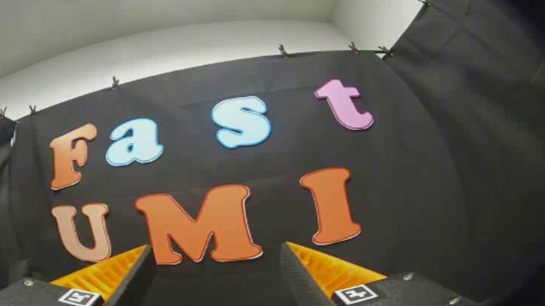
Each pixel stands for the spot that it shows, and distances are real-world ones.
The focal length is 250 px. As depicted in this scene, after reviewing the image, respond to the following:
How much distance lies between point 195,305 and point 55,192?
904 millimetres

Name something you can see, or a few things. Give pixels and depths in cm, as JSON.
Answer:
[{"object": "booth wall", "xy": [406, 182], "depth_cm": 98.6}]

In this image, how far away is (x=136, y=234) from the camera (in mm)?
800

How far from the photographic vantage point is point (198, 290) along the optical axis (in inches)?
29.03

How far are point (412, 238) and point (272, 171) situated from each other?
71.8 centimetres

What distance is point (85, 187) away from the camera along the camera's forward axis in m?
0.857

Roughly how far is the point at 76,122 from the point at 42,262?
894 millimetres

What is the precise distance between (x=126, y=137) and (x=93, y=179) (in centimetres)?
27.8

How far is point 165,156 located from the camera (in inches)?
37.36

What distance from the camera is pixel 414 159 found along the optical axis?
1035 millimetres

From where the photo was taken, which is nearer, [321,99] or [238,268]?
[238,268]

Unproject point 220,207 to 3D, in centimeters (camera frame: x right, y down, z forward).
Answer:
(-19.0, 23.4, 87.6)

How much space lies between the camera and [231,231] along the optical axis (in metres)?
0.844

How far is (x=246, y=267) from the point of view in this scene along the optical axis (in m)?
0.794

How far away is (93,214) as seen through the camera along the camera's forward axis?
81.2cm

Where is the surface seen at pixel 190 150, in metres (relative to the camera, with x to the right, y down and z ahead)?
(-0.337, -0.012, 0.969)
